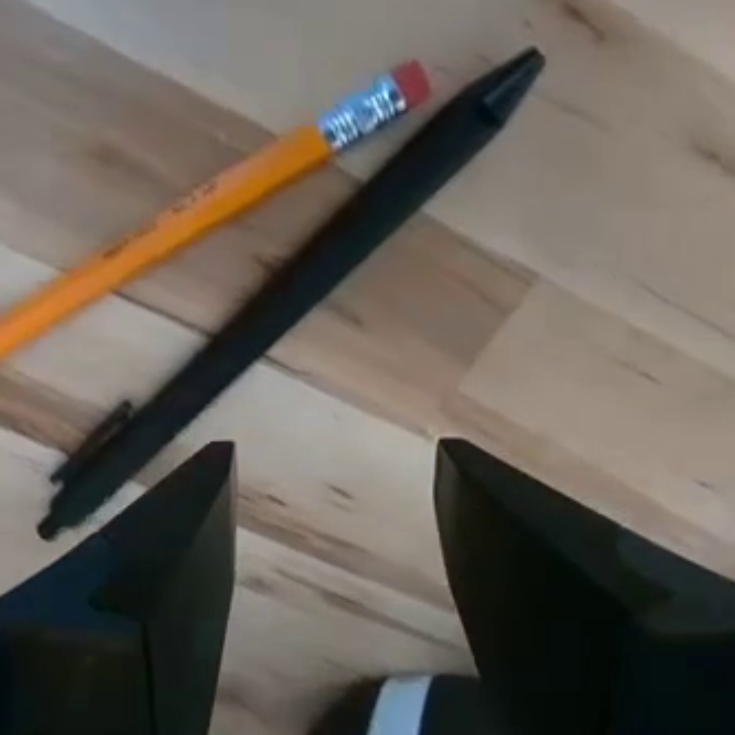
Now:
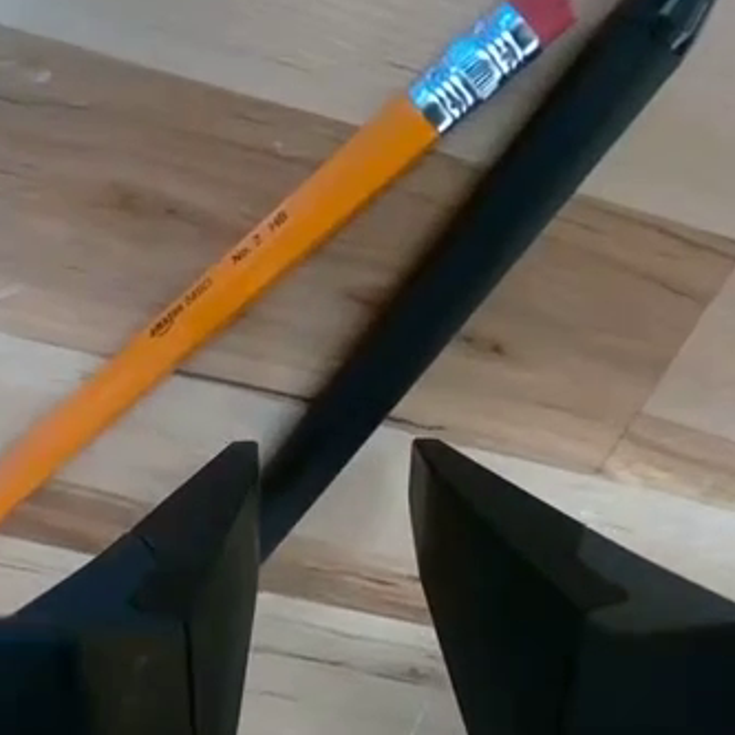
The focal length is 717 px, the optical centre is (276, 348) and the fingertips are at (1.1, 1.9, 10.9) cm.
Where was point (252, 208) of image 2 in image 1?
[193, 176]
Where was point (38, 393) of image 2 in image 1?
[1, 291]
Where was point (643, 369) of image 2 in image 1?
[459, 356]
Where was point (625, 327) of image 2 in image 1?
[448, 320]
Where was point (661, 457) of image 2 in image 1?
[468, 429]
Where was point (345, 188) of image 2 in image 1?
[262, 177]
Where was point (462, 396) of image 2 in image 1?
[326, 352]
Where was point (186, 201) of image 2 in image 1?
[146, 162]
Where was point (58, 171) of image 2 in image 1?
[57, 122]
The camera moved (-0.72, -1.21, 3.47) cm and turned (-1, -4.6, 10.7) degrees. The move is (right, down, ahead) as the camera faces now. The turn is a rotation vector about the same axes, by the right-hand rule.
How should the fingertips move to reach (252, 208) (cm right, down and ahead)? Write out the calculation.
Match in image 1: (193, 176)
Lens distortion: small
With the camera's turn undone = (193, 176) rotated by (1, 4.6, -10.7) degrees = (219, 177)
Shift in x = 219 - 252 = -33 px
Pixels from centre = 219 - 276 = -57 px
Depth = (focal length · move right - pixels from centre · move ahead) / shift = (717 · (-0.72) - (-57) · 3.47) / (-33) = (-516.24 - (-197.79)) / (-33) = -318.45 / (-33) = 9.7 cm
Right of the camera = (x - centre x) · depth / focal length = (252 - 276) · 9.7 / 717 = -0.3 cm
Down from the camera = (y - centre y) · depth / focal length = (208 - 348) · 9.7 / 717 = -1.9 cm
From the fingertips = (right, down, depth) - fingertips = (-0.3, -1.9, 9.7) - (1.1, 1.9, 10.9) = (-1.4, -3.8, -1.2) cm
Between the fingers? no
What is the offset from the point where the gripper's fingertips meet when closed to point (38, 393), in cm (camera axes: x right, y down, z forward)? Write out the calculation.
Match in image 1: (1, 291)
Lens distortion: small
With the camera's turn undone = (1, 291) rotated by (1, 4.6, -10.7) degrees = (58, 326)
Shift in y = 326 - 393 = -67 px
Pixels from centre = 326 - 348 = -22 px
Depth = (focal length · move down - pixels from centre · move ahead) / shift = (717 · (-1.21) - (-22) · 3.47) / (-67) = (-867.57 - (-76.34)) / (-67) = -791.23 / (-67) = 11.8 cm
Right of the camera = (x - centre x) · depth / focal length = (38 - 276) · 11.8 / 717 = -3.9 cm
Down from the camera = (y - centre y) · depth / focal length = (393 - 348) · 11.8 / 717 = 0.7 cm
From the fingertips = (right, down, depth) - fingertips = (-3.9, 0.7, 11.8) - (1.1, 1.9, 10.9) = (-5.0, -1.2, 0.9) cm
Between the fingers? no
